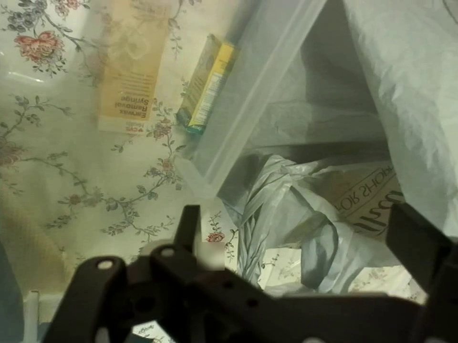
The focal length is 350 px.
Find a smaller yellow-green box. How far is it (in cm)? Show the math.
Pixel: (217, 57)
Edges: (187, 130), (224, 41)
Size in the image = √((224 - 187)² + (130 - 41)²) = 96 px
Real size ≈ 10.4 cm
Depth = focal length × real size / size in the image = 350 × 10.4 / 96 = 37.9 cm
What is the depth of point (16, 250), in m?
0.402
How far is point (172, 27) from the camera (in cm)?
36.3
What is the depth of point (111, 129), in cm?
39.6
